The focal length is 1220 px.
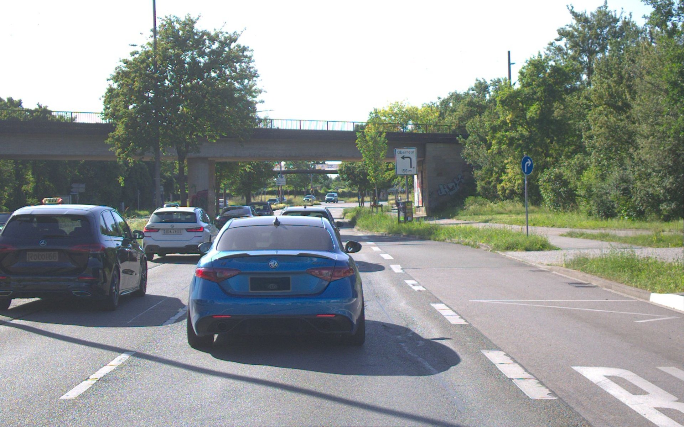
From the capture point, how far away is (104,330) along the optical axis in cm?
1543

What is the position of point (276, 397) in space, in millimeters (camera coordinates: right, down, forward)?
(-521, 1535, 10000)

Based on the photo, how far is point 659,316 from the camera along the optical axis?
57.1 feet

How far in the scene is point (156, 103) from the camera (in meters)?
60.1

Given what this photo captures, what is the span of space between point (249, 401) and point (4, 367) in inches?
127

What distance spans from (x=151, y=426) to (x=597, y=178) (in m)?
45.4

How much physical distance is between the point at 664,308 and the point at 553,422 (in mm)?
10655

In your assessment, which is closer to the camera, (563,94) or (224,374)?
(224,374)

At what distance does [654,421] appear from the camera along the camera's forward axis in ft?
29.3

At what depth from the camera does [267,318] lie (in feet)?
38.6

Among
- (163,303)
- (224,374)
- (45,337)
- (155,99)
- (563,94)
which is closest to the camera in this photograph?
(224,374)

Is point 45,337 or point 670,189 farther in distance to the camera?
point 670,189

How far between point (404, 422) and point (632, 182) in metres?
42.0

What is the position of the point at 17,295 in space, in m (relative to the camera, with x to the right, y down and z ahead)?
(-4.28, 1.14, 16.19)

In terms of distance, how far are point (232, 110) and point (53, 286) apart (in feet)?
147

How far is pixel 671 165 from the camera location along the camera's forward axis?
4599 centimetres

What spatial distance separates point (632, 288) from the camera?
21.7 m

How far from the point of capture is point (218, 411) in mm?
9300

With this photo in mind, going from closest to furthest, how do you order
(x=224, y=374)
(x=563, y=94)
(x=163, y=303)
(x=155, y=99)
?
(x=224, y=374) → (x=163, y=303) → (x=155, y=99) → (x=563, y=94)

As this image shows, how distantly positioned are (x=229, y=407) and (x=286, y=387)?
1077 millimetres

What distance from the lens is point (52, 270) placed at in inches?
634

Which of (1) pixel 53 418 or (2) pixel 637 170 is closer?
(1) pixel 53 418

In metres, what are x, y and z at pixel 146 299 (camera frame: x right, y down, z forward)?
(-3.08, 1.44, 19.47)
